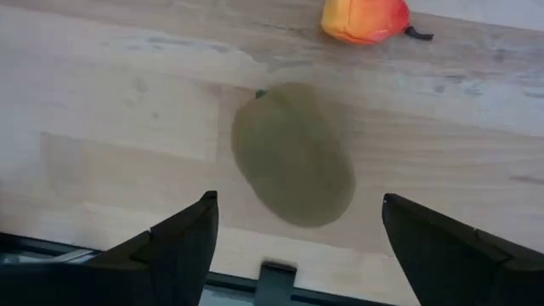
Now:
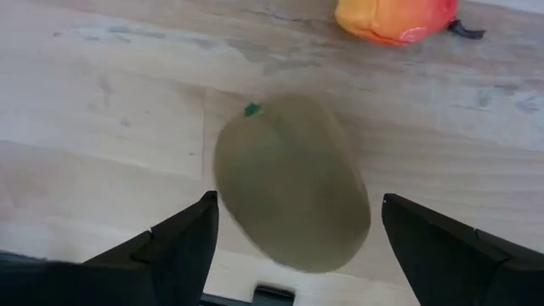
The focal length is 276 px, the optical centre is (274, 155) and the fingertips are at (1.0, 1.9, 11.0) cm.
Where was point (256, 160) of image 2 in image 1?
[265, 131]
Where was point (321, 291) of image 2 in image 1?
[319, 264]
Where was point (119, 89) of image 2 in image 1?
[151, 88]
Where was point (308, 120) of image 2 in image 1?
[303, 102]
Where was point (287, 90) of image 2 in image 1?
[286, 84]
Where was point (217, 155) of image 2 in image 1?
[234, 131]
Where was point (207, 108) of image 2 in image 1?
[222, 101]
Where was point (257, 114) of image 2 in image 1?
[265, 96]
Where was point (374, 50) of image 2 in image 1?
[352, 51]
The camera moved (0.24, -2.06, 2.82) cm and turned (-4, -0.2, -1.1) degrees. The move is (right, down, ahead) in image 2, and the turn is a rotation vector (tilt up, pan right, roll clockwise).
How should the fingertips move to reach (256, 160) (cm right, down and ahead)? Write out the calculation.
Match in image 1: (265, 131)
Lens distortion: small
Without the rotation = (265, 131) rotated by (4, 0.2, 1.1) degrees = (267, 111)
Parallax in y = 111 − 160 = -49 px
Pixels from centre = 111 − 155 = -44 px
Depth = (focal length × move down − pixels from centre × move ahead) ÷ parallax = (276 × (-2.06) − (-44) × 2.82) ÷ (-49) = (-568.56 − (-124.08)) ÷ (-49) = -444.48 ÷ (-49) = 9.1 cm
Right of the camera = (x − centre x) × depth ÷ focal length = (256 − 274) × 9.1 ÷ 276 = -0.6 cm
Down from the camera = (y − centre y) × depth ÷ focal length = (160 − 155) × 9.1 ÷ 276 = 0.2 cm
Offset = (right, down, depth) − fingertips = (-0.6, 0.2, 9.1) − (1.0, 1.9, 11.0) = (-1.6, -1.7, -1.9) cm
Between the fingers? no
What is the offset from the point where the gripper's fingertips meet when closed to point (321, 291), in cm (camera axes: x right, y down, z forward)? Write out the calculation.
Match in image 1: (319, 264)
Lens distortion: small
Without the rotation = (319, 264) rotated by (4, 0.2, 1.1) degrees = (317, 243)
Parallax in y = 243 − 291 = -48 px
Pixels from centre = 243 − 155 = 88 px
Depth = (focal length × move down − pixels from centre × move ahead) ÷ parallax = (276 × (-2.06) − 88 × 2.82) ÷ (-48) = (-568.56 − 248.16) ÷ (-48) = -816.72 ÷ (-48) = 17.0 cm
Right of the camera = (x − centre x) × depth ÷ focal length = (321 − 274) × 17.0 ÷ 276 = 2.9 cm
Down from the camera = (y − centre y) × depth ÷ focal length = (291 − 155) × 17.0 ÷ 276 = 8.4 cm
Offset = (right, down, depth) − fingertips = (2.9, 8.4, 17.0) − (1.0, 1.9, 11.0) = (1.9, 6.5, 6.0) cm
Between the fingers? no
